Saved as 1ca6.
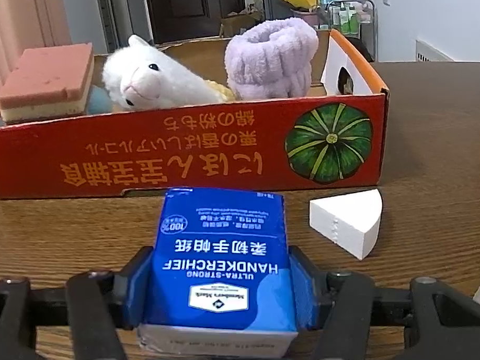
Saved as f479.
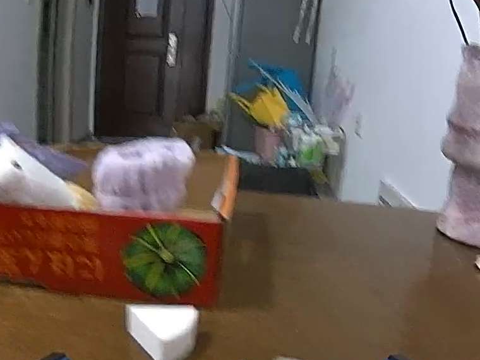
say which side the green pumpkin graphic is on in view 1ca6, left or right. right
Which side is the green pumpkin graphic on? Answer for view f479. left
